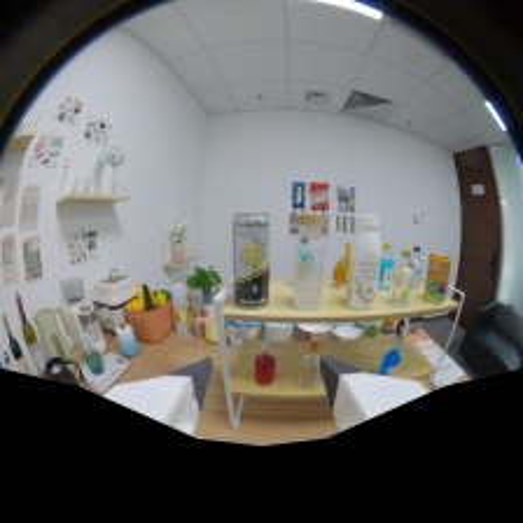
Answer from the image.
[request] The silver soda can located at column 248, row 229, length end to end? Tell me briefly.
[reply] It measures roughly 5.4 in.
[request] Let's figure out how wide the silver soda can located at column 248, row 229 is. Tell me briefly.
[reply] Best guess: 1.9 in.
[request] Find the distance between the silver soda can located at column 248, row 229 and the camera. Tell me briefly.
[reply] The depth is 11.1 in.
